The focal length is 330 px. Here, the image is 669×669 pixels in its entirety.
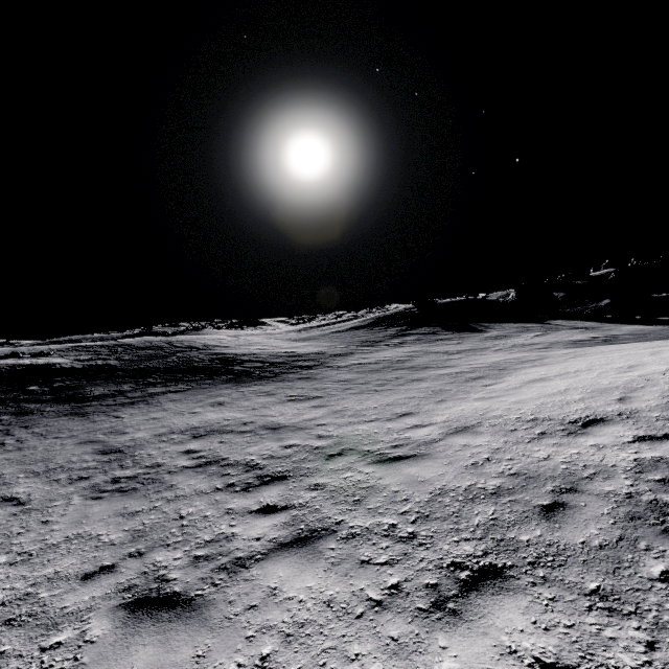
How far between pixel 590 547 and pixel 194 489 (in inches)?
243

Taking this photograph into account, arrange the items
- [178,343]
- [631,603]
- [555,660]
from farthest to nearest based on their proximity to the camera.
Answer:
1. [178,343]
2. [631,603]
3. [555,660]

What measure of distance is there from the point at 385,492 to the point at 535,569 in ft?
7.47

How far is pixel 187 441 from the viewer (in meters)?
9.29

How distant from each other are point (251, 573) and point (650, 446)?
18.3 feet

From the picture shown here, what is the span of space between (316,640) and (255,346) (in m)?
25.1

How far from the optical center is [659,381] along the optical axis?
7031 millimetres

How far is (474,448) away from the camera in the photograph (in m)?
5.98

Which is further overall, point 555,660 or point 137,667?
point 137,667

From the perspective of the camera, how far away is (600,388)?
7496mm

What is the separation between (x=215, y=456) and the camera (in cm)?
806

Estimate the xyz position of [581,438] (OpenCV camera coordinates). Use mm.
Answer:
(3987, 1677, 5395)

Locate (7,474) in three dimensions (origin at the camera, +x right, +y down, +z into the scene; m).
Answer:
(-8.16, 3.49, 8.36)

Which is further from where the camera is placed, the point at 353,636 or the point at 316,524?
the point at 316,524

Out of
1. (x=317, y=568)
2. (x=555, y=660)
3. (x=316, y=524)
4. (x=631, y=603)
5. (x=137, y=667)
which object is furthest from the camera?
(x=316, y=524)

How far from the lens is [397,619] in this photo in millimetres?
2992

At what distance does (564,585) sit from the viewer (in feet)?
9.91

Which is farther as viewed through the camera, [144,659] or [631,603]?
[144,659]

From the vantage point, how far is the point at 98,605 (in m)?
3.88

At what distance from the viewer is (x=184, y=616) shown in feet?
11.4

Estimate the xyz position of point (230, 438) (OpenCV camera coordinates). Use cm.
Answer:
(-286, 286, 919)

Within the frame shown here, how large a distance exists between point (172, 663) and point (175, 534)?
2.36 meters

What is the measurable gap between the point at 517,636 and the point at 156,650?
10.5 feet
